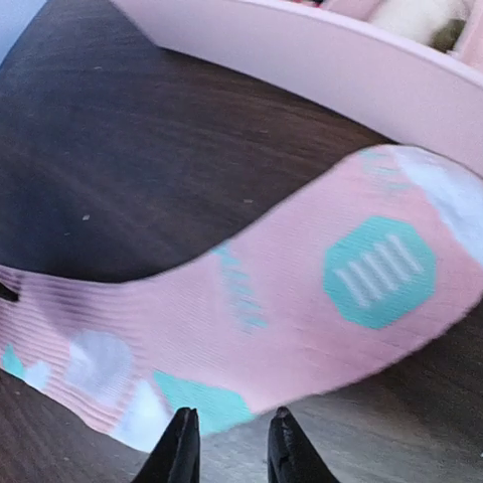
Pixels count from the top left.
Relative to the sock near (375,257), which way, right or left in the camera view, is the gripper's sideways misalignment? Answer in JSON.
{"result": "left"}

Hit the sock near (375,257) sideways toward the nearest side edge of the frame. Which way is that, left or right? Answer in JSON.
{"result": "right"}

